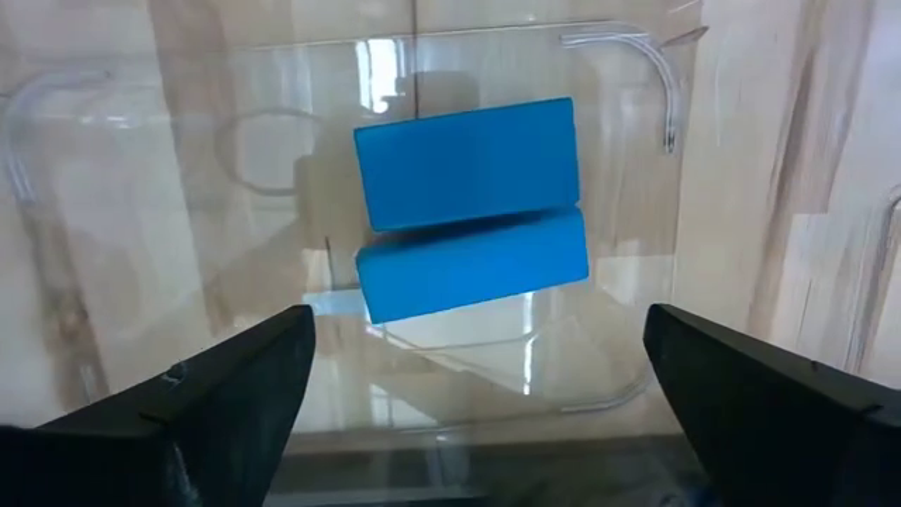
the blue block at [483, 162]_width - 1 in
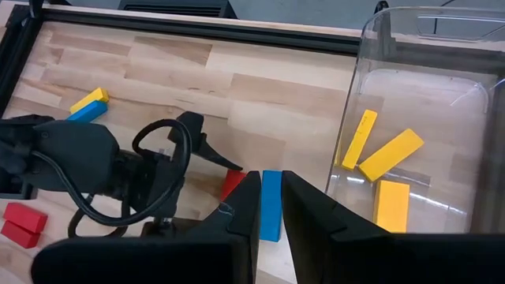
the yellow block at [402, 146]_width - 1 in
